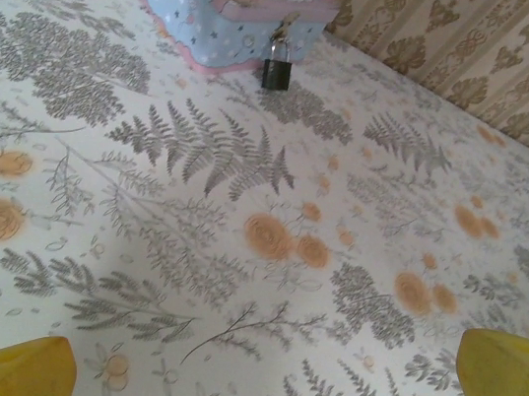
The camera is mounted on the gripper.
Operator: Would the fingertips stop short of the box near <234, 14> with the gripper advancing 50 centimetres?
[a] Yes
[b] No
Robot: b
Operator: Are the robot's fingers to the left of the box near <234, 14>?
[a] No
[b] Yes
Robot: a
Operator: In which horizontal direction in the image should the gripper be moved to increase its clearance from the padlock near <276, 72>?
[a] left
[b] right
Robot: a
